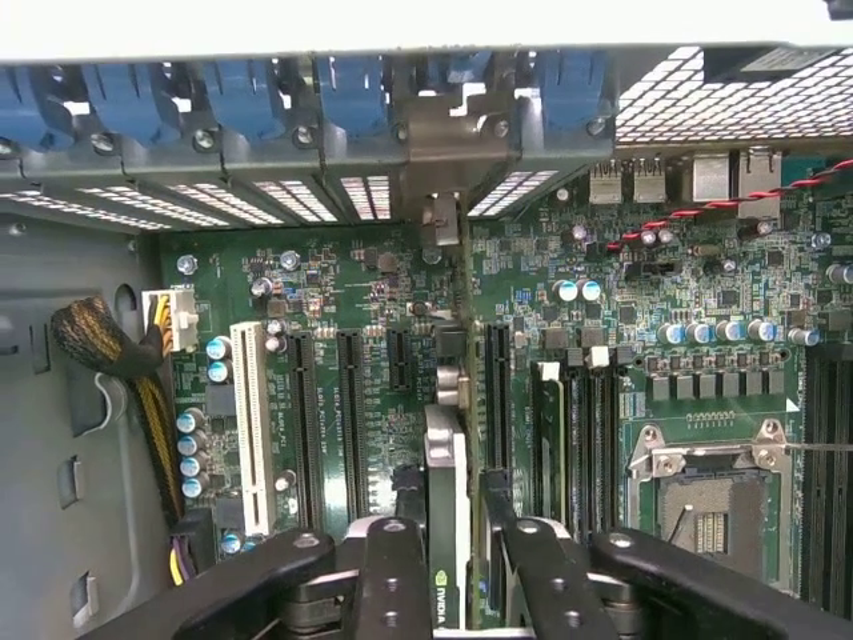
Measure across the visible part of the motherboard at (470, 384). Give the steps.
Actual size ≈ 27.9 cm
Edges: (173, 376), (818, 395)
Apparent size = √((818 − 173)² + (395 − 376)²) = 645 px
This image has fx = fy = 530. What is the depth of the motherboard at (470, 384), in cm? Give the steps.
Distance from the camera = focal length × actual size ÷ apparent size = 530 × 27.9 ÷ 645 = 22.9 cm
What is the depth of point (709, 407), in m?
0.229
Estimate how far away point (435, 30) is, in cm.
6.8
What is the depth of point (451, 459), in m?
0.145
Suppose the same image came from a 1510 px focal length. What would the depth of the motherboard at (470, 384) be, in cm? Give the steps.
Distance from the camera = focal length × actual size ÷ apparent size = 1510 × 27.9 ÷ 645 = 65.3 cm
